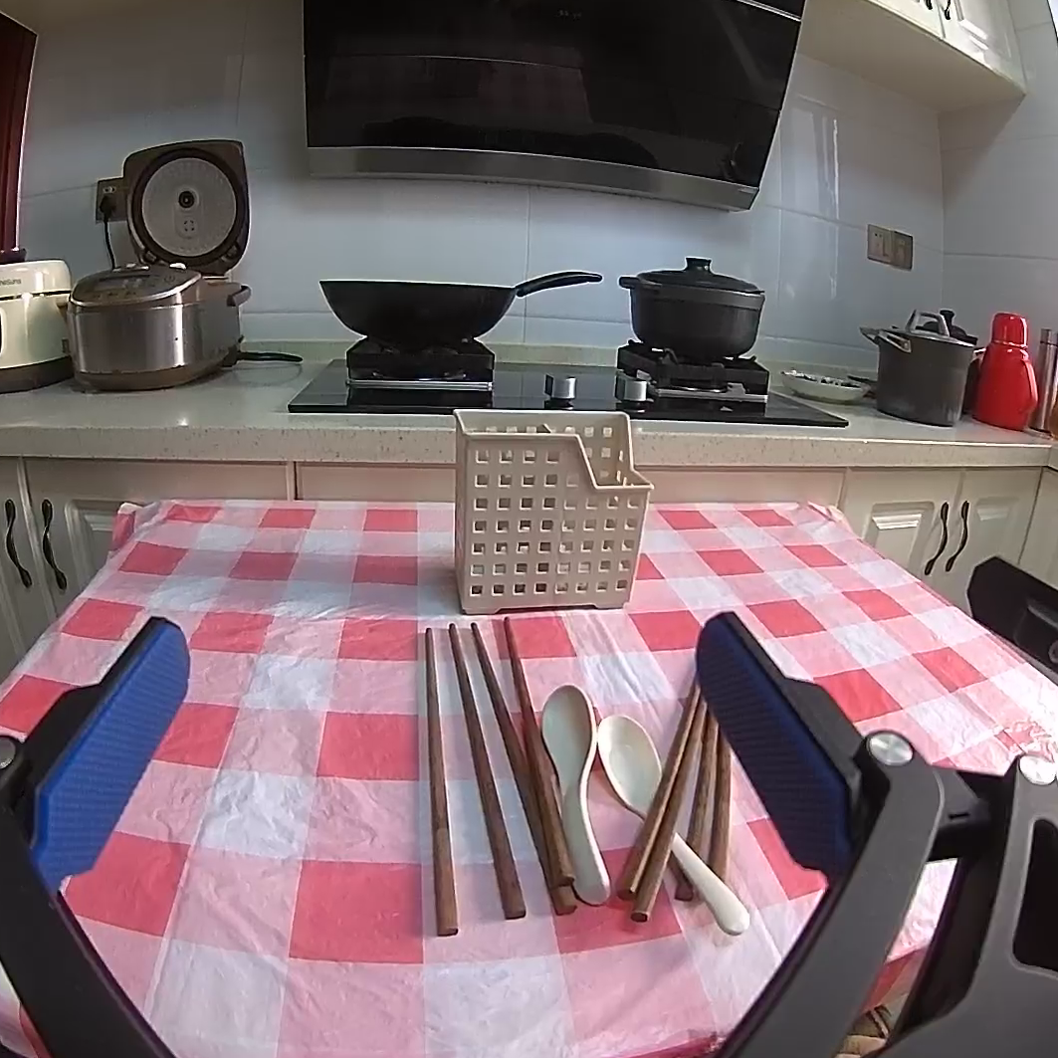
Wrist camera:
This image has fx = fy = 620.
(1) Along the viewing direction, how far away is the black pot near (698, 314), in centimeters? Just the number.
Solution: 87.7
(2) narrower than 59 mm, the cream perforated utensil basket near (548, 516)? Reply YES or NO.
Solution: NO
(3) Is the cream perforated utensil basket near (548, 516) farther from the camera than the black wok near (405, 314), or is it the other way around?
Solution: black wok
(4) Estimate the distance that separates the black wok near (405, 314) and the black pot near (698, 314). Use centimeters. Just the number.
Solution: 44.7
